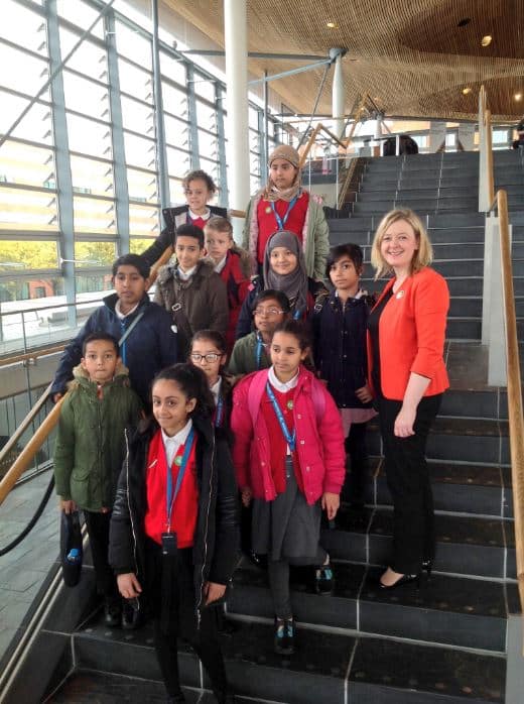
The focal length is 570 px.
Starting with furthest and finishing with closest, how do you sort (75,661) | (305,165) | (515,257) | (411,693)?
(305,165) > (515,257) > (75,661) > (411,693)

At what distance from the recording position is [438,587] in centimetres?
260

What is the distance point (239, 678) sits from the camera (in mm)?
2402

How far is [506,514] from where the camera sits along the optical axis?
2.89 m

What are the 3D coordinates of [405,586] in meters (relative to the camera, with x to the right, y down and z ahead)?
(0.66, 1.07, 2.61)

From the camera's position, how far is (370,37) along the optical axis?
14.6m

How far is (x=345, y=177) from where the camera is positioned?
7.80 meters

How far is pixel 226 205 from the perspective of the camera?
17.6 metres

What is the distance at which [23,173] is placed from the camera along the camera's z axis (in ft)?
30.3

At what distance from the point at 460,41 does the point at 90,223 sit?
11.4 meters

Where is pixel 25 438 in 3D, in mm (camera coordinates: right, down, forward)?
(-2024, 738, 4871)

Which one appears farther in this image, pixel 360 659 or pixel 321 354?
pixel 321 354

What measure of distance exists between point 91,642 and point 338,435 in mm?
1527

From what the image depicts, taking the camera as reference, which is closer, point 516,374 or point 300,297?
point 516,374

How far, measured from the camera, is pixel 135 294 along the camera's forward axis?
9.04 feet

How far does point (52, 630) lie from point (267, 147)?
15.2 m

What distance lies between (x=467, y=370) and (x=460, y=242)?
8.18 ft

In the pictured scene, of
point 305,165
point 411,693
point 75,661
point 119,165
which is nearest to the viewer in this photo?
point 411,693

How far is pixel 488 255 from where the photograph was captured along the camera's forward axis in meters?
4.55

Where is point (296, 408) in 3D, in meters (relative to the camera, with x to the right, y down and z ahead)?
(0.14, 0.24, 2.36)

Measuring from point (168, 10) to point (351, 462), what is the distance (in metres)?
12.4

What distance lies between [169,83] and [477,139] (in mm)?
7766

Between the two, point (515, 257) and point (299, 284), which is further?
point (515, 257)
